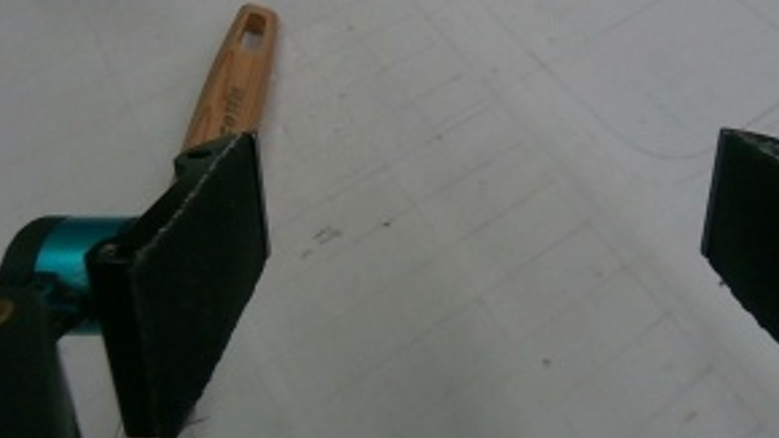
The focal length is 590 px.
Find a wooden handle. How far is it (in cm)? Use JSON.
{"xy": [232, 98], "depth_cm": 21.0}
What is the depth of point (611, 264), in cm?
19.7
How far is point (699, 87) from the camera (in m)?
0.237
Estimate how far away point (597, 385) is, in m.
0.177
